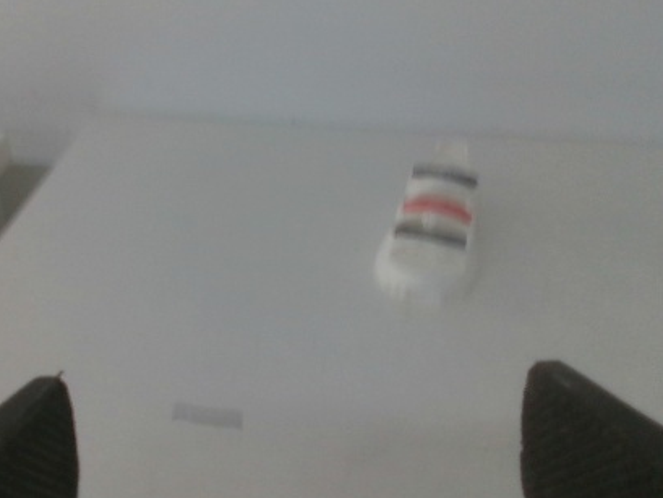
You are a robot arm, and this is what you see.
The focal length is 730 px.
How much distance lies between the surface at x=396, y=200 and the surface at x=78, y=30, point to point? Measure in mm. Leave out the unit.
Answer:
310
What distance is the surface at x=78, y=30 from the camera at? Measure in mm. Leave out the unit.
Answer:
604
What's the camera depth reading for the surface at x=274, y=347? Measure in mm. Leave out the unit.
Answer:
380
